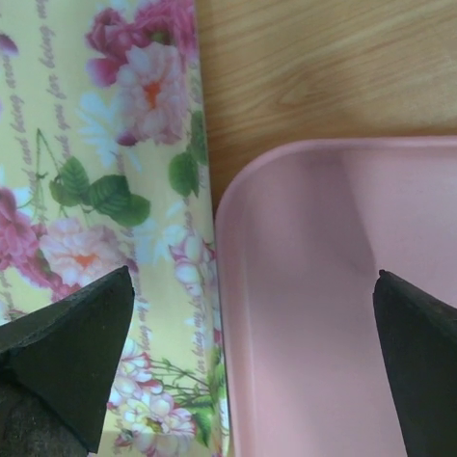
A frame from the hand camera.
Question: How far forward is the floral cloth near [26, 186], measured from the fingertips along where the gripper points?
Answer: ~2.9 centimeters

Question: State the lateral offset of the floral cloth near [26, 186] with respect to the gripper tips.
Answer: Left 8.5 centimeters

